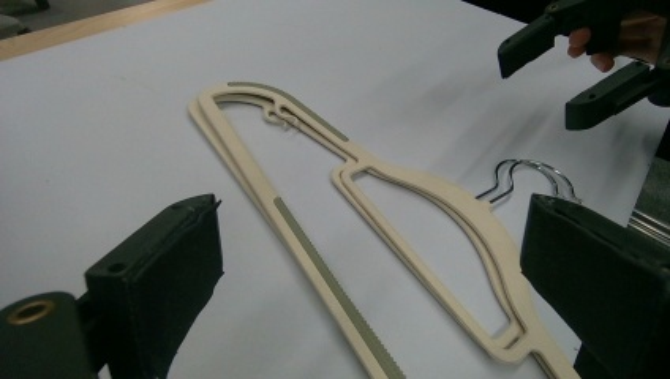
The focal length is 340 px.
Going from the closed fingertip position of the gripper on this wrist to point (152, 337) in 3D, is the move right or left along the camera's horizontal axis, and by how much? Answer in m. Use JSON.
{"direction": "left", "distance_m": 0.045}

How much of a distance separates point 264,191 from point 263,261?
0.05 metres

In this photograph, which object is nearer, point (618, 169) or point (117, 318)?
point (117, 318)

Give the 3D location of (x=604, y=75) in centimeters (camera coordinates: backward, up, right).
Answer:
(-37.5, 12.7, 29.7)

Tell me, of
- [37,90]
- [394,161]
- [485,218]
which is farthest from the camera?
[37,90]

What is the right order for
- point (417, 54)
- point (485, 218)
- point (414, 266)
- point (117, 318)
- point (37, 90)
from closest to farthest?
1. point (117, 318)
2. point (414, 266)
3. point (485, 218)
4. point (37, 90)
5. point (417, 54)

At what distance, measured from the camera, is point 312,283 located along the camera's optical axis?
7.79 inches

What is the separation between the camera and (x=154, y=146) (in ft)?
0.86

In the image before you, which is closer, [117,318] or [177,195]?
[117,318]

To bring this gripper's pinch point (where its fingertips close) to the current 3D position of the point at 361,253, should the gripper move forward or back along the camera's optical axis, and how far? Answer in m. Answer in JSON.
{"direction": "forward", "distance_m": 0.100}

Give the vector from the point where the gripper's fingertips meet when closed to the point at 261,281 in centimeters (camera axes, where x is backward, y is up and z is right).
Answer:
(-8.3, -4.6, -5.2)

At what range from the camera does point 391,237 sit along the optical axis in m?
0.22

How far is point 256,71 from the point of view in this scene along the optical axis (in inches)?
13.33

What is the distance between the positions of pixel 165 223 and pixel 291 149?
0.20m

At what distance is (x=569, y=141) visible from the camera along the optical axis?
0.30m

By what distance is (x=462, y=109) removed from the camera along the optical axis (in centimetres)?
31.9

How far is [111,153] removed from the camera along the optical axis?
0.25 meters

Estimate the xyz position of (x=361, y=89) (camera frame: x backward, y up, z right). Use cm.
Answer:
(-33.0, 9.7, 2.5)

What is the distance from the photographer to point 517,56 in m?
0.24

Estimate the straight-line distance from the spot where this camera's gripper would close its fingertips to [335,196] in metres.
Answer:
0.13

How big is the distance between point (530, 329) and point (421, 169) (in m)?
0.13

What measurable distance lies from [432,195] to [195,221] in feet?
0.63

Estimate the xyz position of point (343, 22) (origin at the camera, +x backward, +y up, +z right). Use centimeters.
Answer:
(-42.1, 20.6, 1.0)

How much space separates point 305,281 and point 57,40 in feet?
1.37

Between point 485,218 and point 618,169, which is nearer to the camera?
point 485,218

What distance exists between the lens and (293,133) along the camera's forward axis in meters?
0.28

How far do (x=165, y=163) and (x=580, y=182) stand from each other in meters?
0.32
